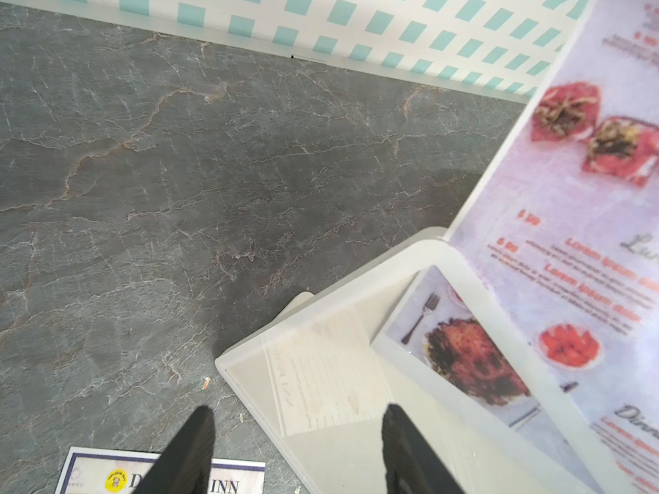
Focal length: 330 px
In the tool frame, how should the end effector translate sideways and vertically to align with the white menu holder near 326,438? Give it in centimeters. 2.0 cm right / 11.8 cm down
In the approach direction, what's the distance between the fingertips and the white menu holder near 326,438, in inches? ~2.9 in
